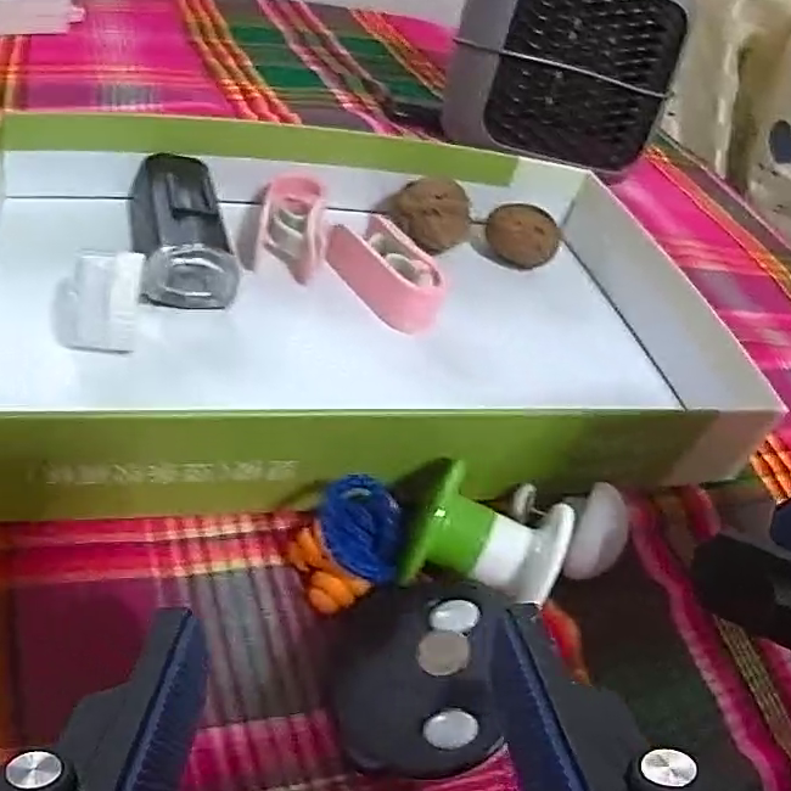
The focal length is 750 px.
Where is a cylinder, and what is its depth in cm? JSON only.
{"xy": [179, 239], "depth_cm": 21.2}
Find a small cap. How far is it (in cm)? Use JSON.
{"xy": [102, 301], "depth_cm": 18.4}
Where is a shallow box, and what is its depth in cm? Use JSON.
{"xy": [226, 459], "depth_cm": 15.8}
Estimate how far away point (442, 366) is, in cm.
23.3
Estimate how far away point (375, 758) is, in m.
0.130
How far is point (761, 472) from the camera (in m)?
0.243
